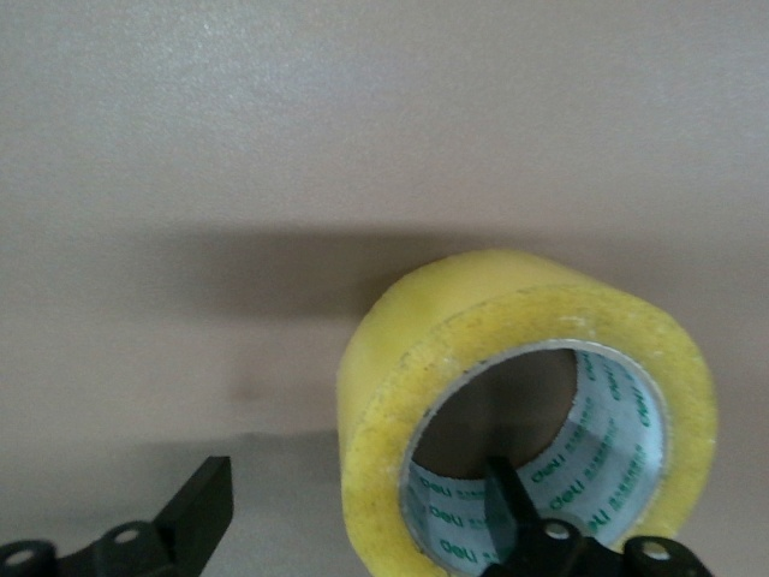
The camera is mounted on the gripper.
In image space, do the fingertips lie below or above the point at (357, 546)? above
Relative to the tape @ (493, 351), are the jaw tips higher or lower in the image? lower
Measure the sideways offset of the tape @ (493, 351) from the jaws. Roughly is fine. right by 0.04m
